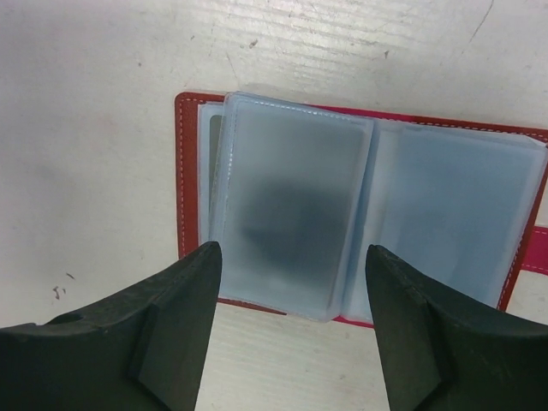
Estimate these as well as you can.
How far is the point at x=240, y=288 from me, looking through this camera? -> Roughly 180mm.
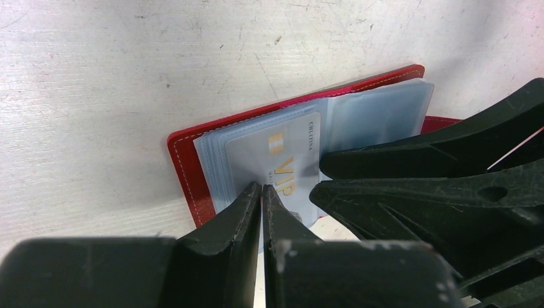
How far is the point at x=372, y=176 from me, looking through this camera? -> Roughly 170mm.
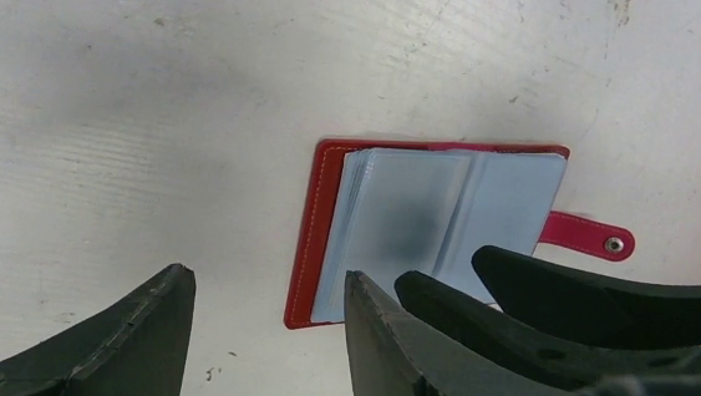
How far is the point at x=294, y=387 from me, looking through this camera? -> Roughly 305mm.
